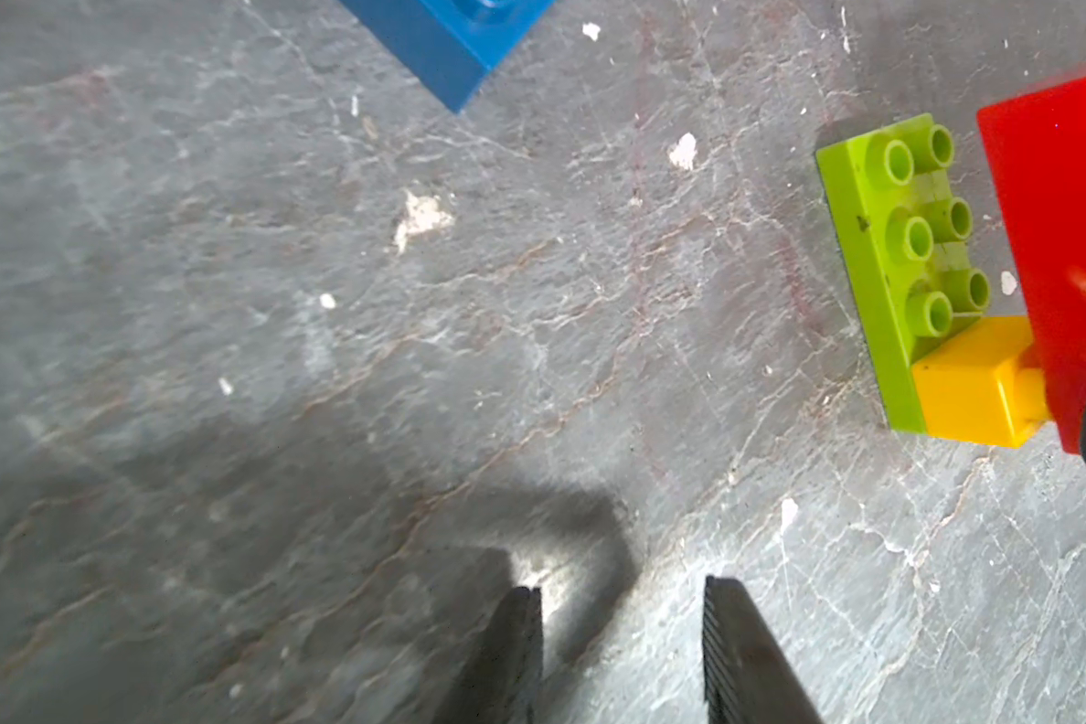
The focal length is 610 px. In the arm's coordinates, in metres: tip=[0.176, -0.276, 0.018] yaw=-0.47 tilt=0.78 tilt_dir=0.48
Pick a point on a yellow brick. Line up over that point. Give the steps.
Yellow brick: at (981, 380)
Where the gripper would land: (594, 607)
Offset right in the picture ~ 0.070 m
Offset up in the picture ~ 0.036 m
Picture right, in the arm's axes = (cos(yaw), sin(yaw)) = (cos(-0.47), sin(-0.47)) = (0.892, -0.453)
Picture up, in the arm's axes = (-sin(yaw), cos(yaw)) = (0.453, 0.892)
Move = offset right * picture right + offset up * picture up = 0.070 * (0.892, -0.453) + 0.036 * (0.453, 0.892) = (0.079, 0.000) m
New position = tip + move = (0.176, -0.276) + (0.079, 0.000) = (0.255, -0.276) m
Distance to move = sqrt(0.079**2 + 0.000**2) = 0.079 m
Already lined up (within 0.02 m)? 0.079 >= 0.02, so no
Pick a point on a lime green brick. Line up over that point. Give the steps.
Lime green brick: at (901, 220)
Where the gripper would land: (594, 607)
Offset right in the picture ~ 0.065 m
Offset up in the picture ~ 0.067 m
Picture right, in the arm's axes = (cos(yaw), sin(yaw)) = (cos(-0.47), sin(-0.47)) = (0.892, -0.453)
Picture up, in the arm's axes = (-sin(yaw), cos(yaw)) = (0.453, 0.892)
Move = offset right * picture right + offset up * picture up = 0.065 * (0.892, -0.453) + 0.067 * (0.453, 0.892) = (0.088, 0.030) m
New position = tip + move = (0.176, -0.276) + (0.088, 0.030) = (0.264, -0.246) m
Distance to move = sqrt(0.088**2 + 0.030**2) = 0.093 m
Already lined up (within 0.02 m)? 0.093 >= 0.02, so no
